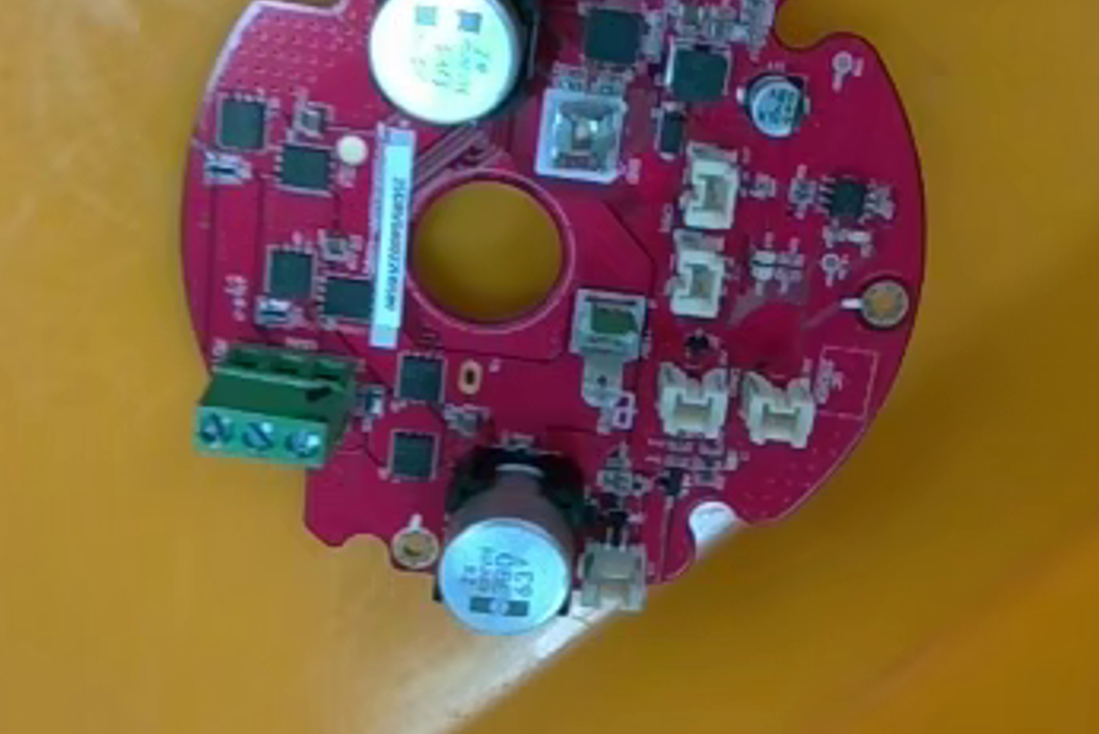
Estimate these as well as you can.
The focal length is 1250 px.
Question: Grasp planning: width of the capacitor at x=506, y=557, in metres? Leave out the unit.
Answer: 0.017

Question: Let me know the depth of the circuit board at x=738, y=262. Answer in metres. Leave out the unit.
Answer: 0.155

